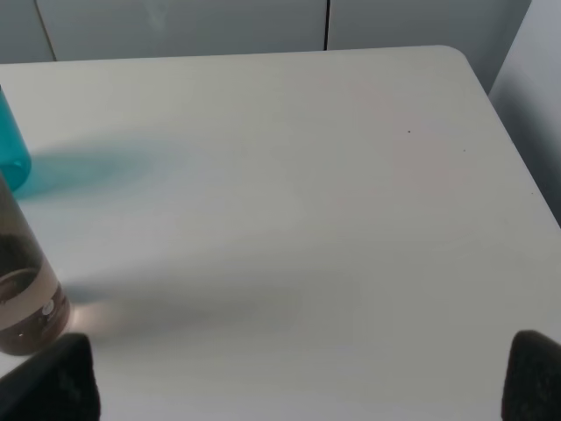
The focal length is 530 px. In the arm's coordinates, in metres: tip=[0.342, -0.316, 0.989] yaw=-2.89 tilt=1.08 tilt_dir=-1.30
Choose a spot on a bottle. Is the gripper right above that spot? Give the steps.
Bottle: at (22, 288)
Where the gripper would land: below the image
Gap right in the image ≈ -0.164 m
Gap up in the image ≈ 0.129 m
Image right, in the arm's axes = (cos(yaw), sin(yaw)) = (cos(-2.89), sin(-2.89)) = (-0.969, -0.249)
Image up, in the arm's axes = (-sin(yaw), cos(yaw)) = (0.249, -0.969)
Move = gap right · image right + gap up · image up = -0.164 · (-0.969, -0.249) + 0.129 · (0.249, -0.969) = (0.191, -0.084) m
New position = tip + move = (0.342, -0.316) + (0.191, -0.084) = (0.533, -0.400) m
Length of the move = √(0.191² + (-0.084)²) = 0.209 m
Lined up (within 0.02 m)? 0.209 ≥ 0.02, so no
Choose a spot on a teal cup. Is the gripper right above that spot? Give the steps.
Teal cup: at (11, 149)
Where the gripper would land: below the image
Gap right in the image ≈ -0.239 m
Gap up in the image ≈ 0.302 m
Image right, in the arm's axes = (cos(yaw), sin(yaw)) = (cos(-2.89), sin(-2.89)) = (-0.969, -0.249)
Image up, in the arm's axes = (-sin(yaw), cos(yaw)) = (0.249, -0.969)
Move = gap right · image right + gap up · image up = -0.239 · (-0.969, -0.249) + 0.302 · (0.249, -0.969) = (0.307, -0.233) m
New position = tip + move = (0.342, -0.316) + (0.307, -0.233) = (0.649, -0.549) m
Length of the move = √(0.307² + (-0.233)²) = 0.385 m
Lined up (within 0.02 m)? 0.385 ≥ 0.02, so no
